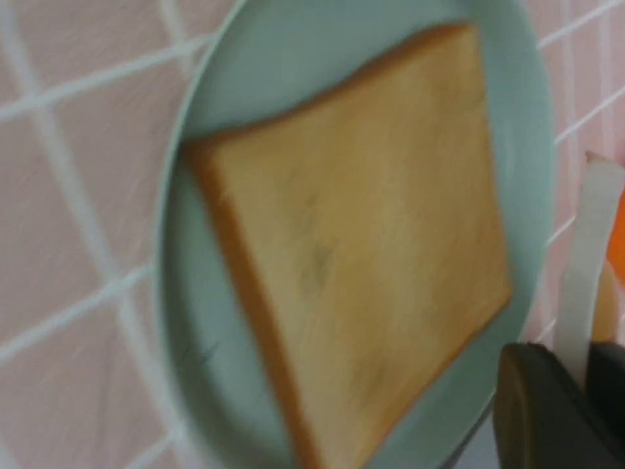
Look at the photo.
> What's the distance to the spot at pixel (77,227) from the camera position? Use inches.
7.3 in
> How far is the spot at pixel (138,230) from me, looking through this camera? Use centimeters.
19.9 cm
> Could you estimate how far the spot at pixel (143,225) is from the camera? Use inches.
7.9 in
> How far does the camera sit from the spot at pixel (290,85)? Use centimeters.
21.6 cm
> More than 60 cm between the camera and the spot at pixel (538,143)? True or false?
false
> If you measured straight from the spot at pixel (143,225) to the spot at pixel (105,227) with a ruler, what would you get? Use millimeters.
13 mm
